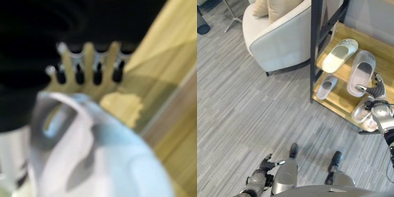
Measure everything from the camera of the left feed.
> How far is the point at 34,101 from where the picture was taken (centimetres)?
8 cm, roughly.
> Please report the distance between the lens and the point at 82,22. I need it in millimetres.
65 mm, roughly.
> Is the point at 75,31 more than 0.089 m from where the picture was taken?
Nope.
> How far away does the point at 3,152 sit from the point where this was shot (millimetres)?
The depth is 94 mm.
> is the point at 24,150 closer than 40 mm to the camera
Nope.
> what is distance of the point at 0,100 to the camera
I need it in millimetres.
66 mm or so.
